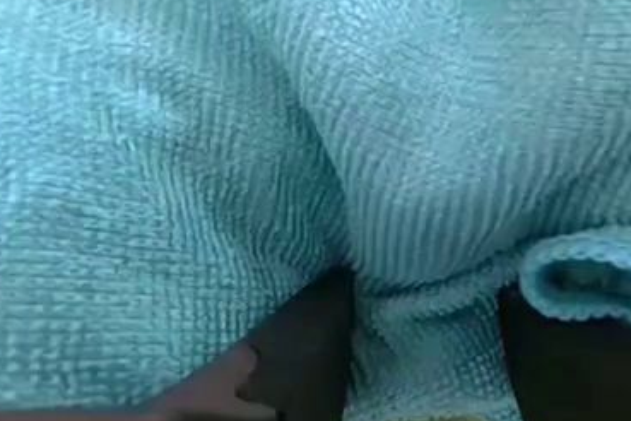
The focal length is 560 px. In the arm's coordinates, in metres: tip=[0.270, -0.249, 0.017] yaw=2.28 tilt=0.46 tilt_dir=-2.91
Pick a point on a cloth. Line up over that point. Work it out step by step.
Cloth: pixel (426, 276)
Going straight down, the gripper lands at: (437, 288)
Offset right in the image ≈ -0.007 m
Offset up in the image ≈ 0.004 m
Image right, in the arm's axes = (cos(yaw), sin(yaw)) = (cos(2.28), sin(2.28)) = (-0.651, 0.759)
Image up, in the arm's axes = (-sin(yaw), cos(yaw)) = (-0.759, -0.651)
Move = offset right × image right + offset up × image up = -0.007 × (-0.651, 0.759) + 0.004 × (-0.759, -0.651) = (0.002, -0.008) m
Target = tip + move = (0.270, -0.249) + (0.002, -0.008) = (0.272, -0.257) m
Length of the move = √(0.002² + (-0.008)²) = 0.008 m
Lined up to begin with (within 0.02 m)? 0.008 < 0.02, so yes
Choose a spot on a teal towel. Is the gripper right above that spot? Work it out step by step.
Teal towel: pixel (402, 94)
Going straight down, the gripper lands at: (437, 288)
Offset right in the image ≈ -0.014 m
Offset up in the image ≈ 0.031 m
Image right, in the arm's axes = (cos(yaw), sin(yaw)) = (cos(2.28), sin(2.28)) = (-0.651, 0.759)
Image up, in the arm's axes = (-sin(yaw), cos(yaw)) = (-0.759, -0.651)
Move = offset right × image right + offset up × image up = -0.014 × (-0.651, 0.759) + 0.031 × (-0.759, -0.651) = (-0.014, -0.031) m
Target = tip + move = (0.270, -0.249) + (-0.014, -0.031) = (0.256, -0.280) m
Length of the move = √((-0.014)² + (-0.031)²) = 0.034 m
Lined up (within 0.02 m)? 0.034 ≥ 0.02, so no
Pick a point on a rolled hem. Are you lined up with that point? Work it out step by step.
Rolled hem: pixel (609, 260)
Going straight down, the gripper lands at: (437, 288)
Offset right in the image ≈ 0.011 m
Offset up in the image ≈ 0.009 m
Image right, in the arm's axes = (cos(yaw), sin(yaw)) = (cos(2.28), sin(2.28)) = (-0.651, 0.759)
Image up, in the arm's axes = (-sin(yaw), cos(yaw)) = (-0.759, -0.651)
Move = offset right × image right + offset up × image up = 0.011 × (-0.651, 0.759) + 0.009 × (-0.759, -0.651) = (-0.014, 0.002) m
Target = tip + move = (0.270, -0.249) + (-0.014, 0.002) = (0.256, -0.247) m
Length of the move = √((-0.014)² + 0.002²) = 0.014 m
Lined up (within 0.02 m)? 0.014 < 0.02, so yes
